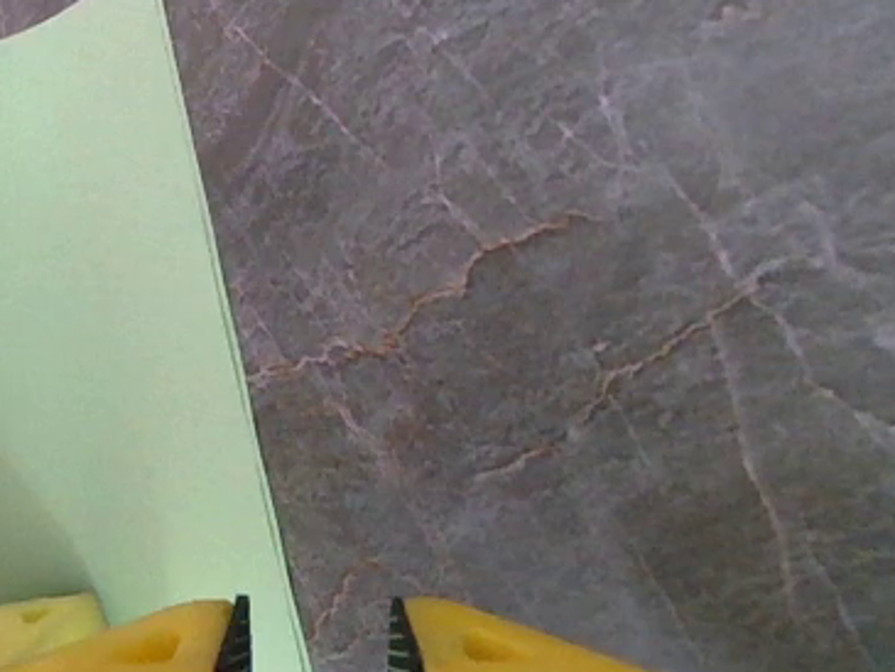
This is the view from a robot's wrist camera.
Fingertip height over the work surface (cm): 2.6
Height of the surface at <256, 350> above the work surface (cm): 0.0
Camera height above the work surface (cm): 8.2
